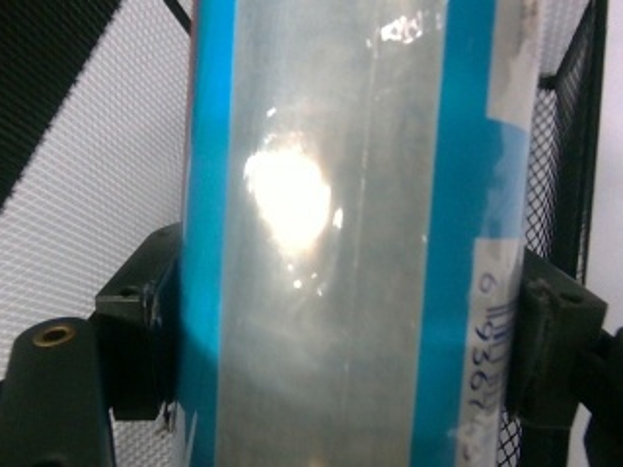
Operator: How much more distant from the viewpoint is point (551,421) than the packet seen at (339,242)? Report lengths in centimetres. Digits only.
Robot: 2.3
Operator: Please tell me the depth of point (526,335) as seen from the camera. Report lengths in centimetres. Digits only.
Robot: 7.8
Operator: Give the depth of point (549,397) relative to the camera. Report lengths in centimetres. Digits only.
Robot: 7.7
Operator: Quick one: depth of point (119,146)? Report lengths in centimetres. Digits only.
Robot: 23.7
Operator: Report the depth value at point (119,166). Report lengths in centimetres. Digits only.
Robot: 23.8
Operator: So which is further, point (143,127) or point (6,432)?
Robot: point (143,127)
